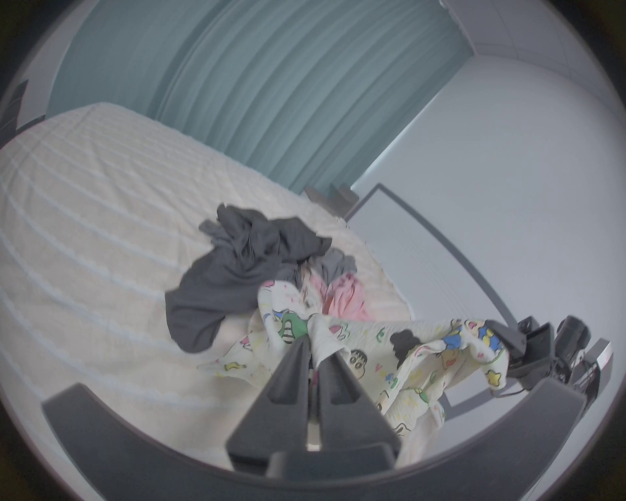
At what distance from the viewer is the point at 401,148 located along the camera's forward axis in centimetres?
121.5

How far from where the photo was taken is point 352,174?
153.2 cm

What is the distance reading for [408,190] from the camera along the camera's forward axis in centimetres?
105.2

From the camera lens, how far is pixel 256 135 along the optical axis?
1066mm

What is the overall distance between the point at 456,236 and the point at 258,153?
142.6 cm

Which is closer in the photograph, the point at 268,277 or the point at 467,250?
the point at 268,277

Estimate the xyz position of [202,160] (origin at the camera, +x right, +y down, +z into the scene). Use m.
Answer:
(-0.495, -0.402, 0.621)

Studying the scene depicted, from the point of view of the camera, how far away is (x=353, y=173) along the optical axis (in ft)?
4.988

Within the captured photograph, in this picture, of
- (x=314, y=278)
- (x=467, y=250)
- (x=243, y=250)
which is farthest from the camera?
(x=467, y=250)

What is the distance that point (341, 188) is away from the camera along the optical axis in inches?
61.16

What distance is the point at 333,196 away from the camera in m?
1.567

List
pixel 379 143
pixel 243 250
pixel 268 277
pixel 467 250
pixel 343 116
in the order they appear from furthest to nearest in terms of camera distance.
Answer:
pixel 379 143 > pixel 343 116 > pixel 467 250 > pixel 243 250 > pixel 268 277

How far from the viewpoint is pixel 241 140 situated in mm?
1057

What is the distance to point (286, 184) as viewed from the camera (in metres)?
1.423

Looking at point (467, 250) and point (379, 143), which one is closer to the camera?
point (467, 250)

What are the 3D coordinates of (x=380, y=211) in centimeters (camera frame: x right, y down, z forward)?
(49.8, -27.9, 116.9)

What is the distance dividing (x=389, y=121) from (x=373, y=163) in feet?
1.396

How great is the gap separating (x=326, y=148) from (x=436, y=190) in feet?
3.041

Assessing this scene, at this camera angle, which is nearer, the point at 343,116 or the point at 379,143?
the point at 343,116

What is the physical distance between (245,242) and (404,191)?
115.9 cm

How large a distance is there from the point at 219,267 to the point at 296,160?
4.194ft

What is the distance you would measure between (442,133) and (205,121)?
174.6 centimetres

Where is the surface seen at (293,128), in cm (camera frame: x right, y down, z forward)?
(-14.4, -91.5, 109.8)
